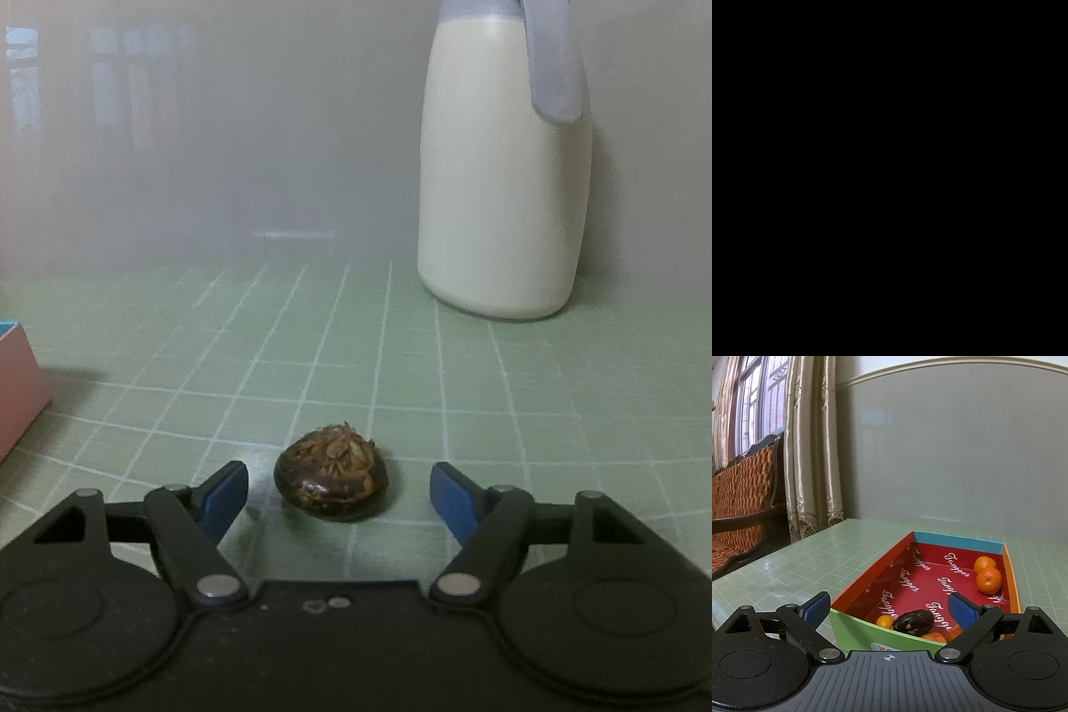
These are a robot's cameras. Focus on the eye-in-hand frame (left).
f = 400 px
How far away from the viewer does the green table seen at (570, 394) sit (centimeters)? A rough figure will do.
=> Looks like 21 cm.
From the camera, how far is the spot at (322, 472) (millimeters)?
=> Depth: 141 mm.
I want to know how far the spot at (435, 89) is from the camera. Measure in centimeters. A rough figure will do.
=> The spot at (435, 89) sits about 23 cm away.
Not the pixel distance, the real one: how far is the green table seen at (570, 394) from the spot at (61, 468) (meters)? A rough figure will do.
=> It's about 0.28 m.
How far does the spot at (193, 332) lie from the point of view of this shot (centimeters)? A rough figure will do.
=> 28 cm from the camera.
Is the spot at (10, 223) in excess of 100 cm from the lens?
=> No.
